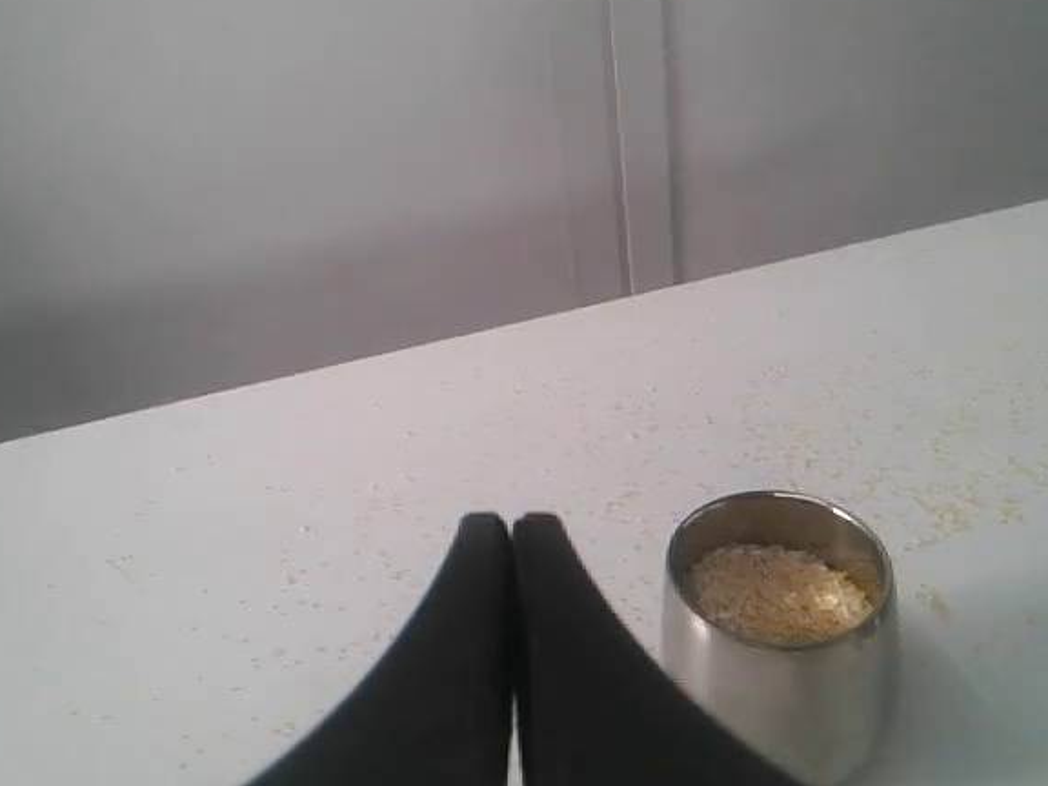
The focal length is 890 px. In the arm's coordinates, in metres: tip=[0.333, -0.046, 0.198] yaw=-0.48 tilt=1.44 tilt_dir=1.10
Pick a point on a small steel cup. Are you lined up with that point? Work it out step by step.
Small steel cup: pixel (812, 706)
Spot straight below the gripper: below the image
Offset right in the image ≈ 0.073 m
Offset up in the image ≈ 0.087 m
Image right, in the arm's axes = (cos(yaw), sin(yaw)) = (cos(-0.48), sin(-0.48)) = (0.887, -0.462)
Image up, in the arm's axes = (-sin(yaw), cos(yaw)) = (0.462, 0.887)
Move = offset right × image right + offset up × image up = 0.073 × (0.887, -0.462) + 0.087 × (0.462, 0.887) = (0.105, 0.043) m
Goal = tip + move = (0.333, -0.046) + (0.105, 0.043) = (0.438, -0.003) m
Length of the move = √(0.105² + 0.043²) = 0.113 m
Lined up (within 0.02 m)? 0.113 ≥ 0.02, so no
